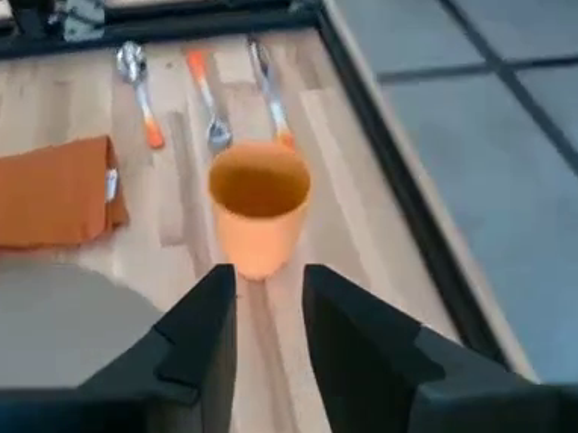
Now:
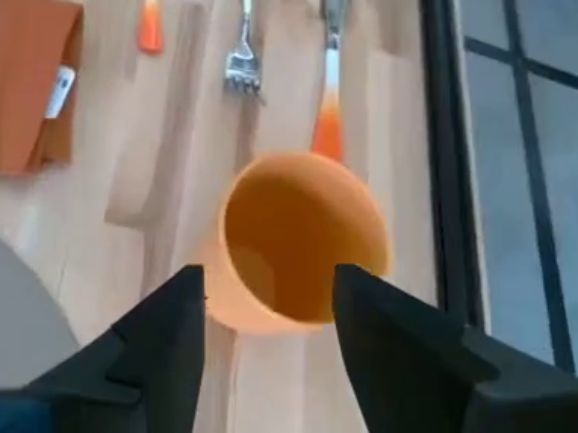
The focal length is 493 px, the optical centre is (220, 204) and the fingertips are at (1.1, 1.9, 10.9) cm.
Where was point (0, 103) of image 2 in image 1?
[80, 202]
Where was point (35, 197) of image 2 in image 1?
[116, 246]
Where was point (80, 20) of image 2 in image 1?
[110, 143]
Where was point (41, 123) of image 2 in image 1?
[105, 205]
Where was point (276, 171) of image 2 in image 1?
[236, 165]
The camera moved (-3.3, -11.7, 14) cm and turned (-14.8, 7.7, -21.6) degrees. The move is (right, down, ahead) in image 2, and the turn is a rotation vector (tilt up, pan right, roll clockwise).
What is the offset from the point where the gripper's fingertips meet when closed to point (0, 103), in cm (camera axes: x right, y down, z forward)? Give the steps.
Same point in image 1: (80, 202)
Lens distortion: small
With the camera's turn undone = (80, 202) rotated by (14.8, -7.7, 21.6) degrees = (34, 0)
Parallax in y = 0 - 103 = -103 px
Pixels from centre = 0 - 204 = -204 px
Depth = (focal length × move down - pixels from centre × move ahead) / parallax = (493 × (-11.7) - (-204) × 14) / (-103) = (-5768.1 - (-2856)) / (-103) = -2912.1 / (-103) = 28.3 cm
Right of the camera = (x - centre x) × depth / focal length = (0 - 220) × 28.3 / 493 = -12.6 cm
Down from the camera = (y - centre y) × depth / focal length = (103 - 204) × 28.3 / 493 = -5.8 cm
From the fingertips = (right, down, depth) - fingertips = (-12.6, -5.8, 28.3) - (1.1, 1.9, 10.9) = (-13.7, -7.7, 17.4) cm
Would the fingertips close on that exact spot? no
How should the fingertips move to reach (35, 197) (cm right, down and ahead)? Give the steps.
Same point in image 1: (116, 246)
Lens distortion: small
With the camera's turn undone = (116, 246) rotated by (14.8, -7.7, 21.6) degrees = (58, 62)
Parallax in y = 62 - 197 = -135 px
Pixels from centre = 62 - 204 = -142 px
Depth = (focal length × move down - pixels from centre × move ahead) / parallax = (493 × (-11.7) - (-142) × 14) / (-135) = (-5768.1 - (-1988)) / (-135) = -3780.1 / (-135) = 28.0 cm
Right of the camera = (x - centre x) × depth / focal length = (35 - 220) × 28.0 / 493 = -10.5 cm
Down from the camera = (y - centre y) × depth / focal length = (197 - 204) × 28.0 / 493 = -0.4 cm
From the fingertips = (right, down, depth) - fingertips = (-10.5, -0.4, 28.0) - (1.1, 1.9, 10.9) = (-11.6, -2.3, 17.1) cm
Would the fingertips close on that exact spot? no
